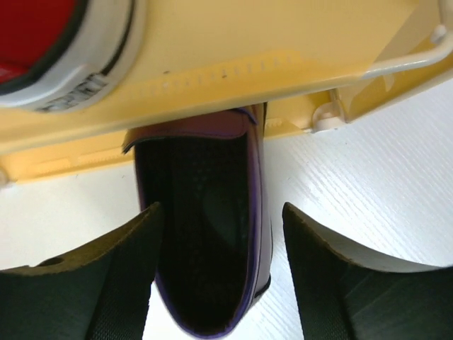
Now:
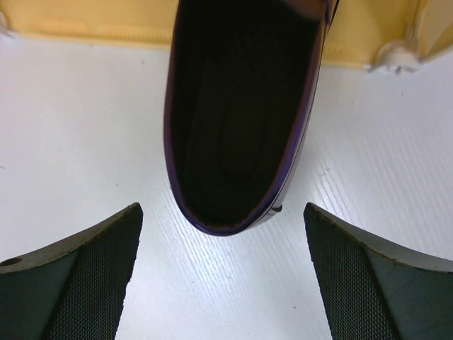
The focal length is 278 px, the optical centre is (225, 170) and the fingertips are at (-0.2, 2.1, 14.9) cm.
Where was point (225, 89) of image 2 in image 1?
[194, 188]
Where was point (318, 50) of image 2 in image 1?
[252, 149]
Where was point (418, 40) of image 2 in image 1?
[340, 102]
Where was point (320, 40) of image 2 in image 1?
[252, 142]
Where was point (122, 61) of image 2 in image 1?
[105, 181]
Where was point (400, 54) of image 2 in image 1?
[329, 118]
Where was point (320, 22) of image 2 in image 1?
[247, 132]
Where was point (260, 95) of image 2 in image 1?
[226, 184]
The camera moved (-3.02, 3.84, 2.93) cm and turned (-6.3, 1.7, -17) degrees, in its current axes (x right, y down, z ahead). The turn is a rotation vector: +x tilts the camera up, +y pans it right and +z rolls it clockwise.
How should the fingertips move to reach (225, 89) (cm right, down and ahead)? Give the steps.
In image 1: (194, 188)
Lens distortion: small
Without the rotation = (194, 188) rotated by (6.3, -1.7, 17) degrees = (186, 147)
Parallax in y = 147 - 89 = 58 px
Pixels from centre = 147 - 170 = -23 px
Depth = (focal length * move down - pixels from centre * move ahead) / parallax = (278 * 3.84 - (-23) * 2.93) / 58 = (1067.52 - (-67.39)) / 58 = 1134.91 / 58 = 19.6 cm
Right of the camera = (x - centre x) * depth / focal length = (225 - 225) * 19.6 / 278 = 0.0 cm
Down from the camera = (y - centre y) * depth / focal length = (89 - 170) * 19.6 / 278 = -5.7 cm
From the fingertips = (right, down, depth) - fingertips = (0.0, -5.7, 19.6) - (-0.2, 2.1, 14.9) = (0.2, -7.8, 4.7) cm
Is that point where the fingertips would close? no
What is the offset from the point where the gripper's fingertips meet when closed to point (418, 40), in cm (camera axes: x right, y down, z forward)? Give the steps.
In image 1: (340, 102)
Lens distortion: small
Without the rotation = (340, 102) rotated by (6.3, -1.7, 17) degrees = (353, 107)
Parallax in y = 107 - 40 = 67 px
Pixels from centre = 107 - 170 = -63 px
Depth = (focal length * move down - pixels from centre * move ahead) / parallax = (278 * 3.84 - (-63) * 2.93) / 67 = (1067.52 - (-184.59)) / 67 = 1252.11 / 67 = 18.7 cm
Right of the camera: about 13.2 cm
Down from the camera: about -9.0 cm
From the fingertips = (right, down, depth) - fingertips = (13.2, -9.0, 18.7) - (-0.2, 2.1, 14.9) = (13.4, -11.1, 3.8) cm
Is that point where the fingertips would close? no
